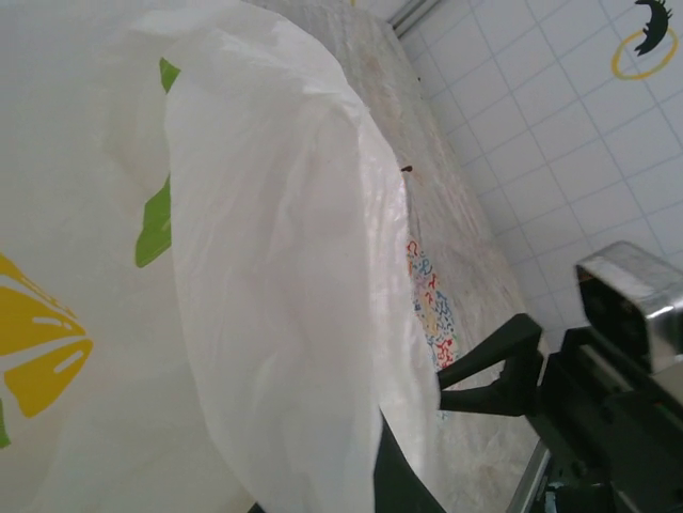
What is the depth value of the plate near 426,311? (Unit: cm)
48cm
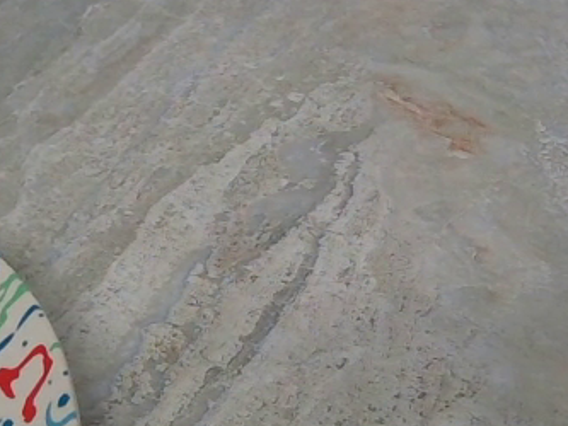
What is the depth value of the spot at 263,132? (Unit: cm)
23cm
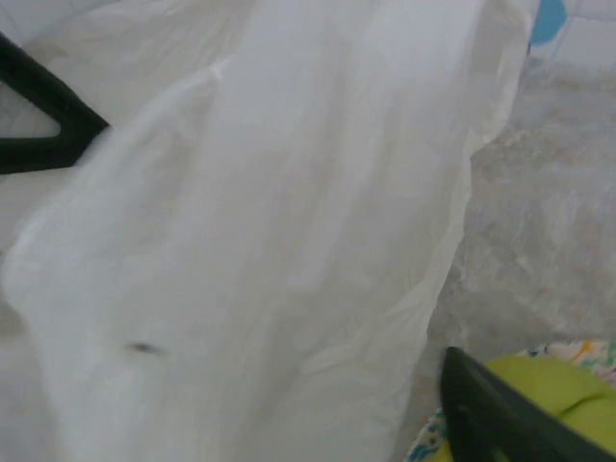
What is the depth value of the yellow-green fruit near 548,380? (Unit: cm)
14cm
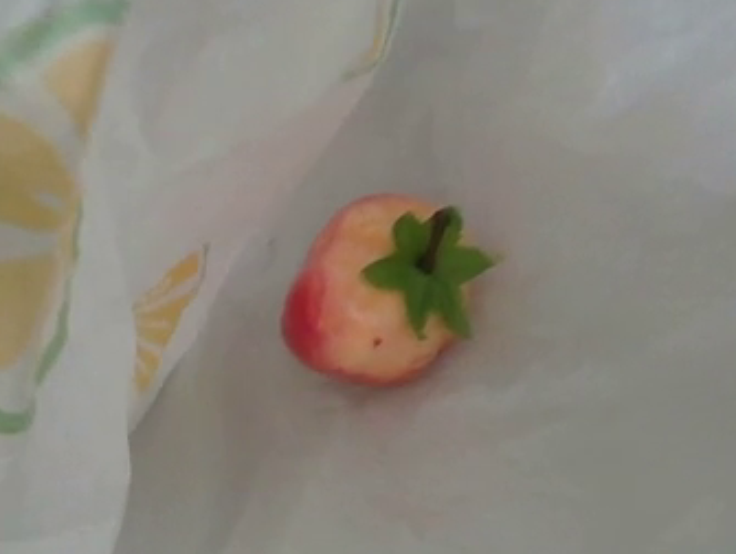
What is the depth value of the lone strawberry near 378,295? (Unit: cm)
26cm
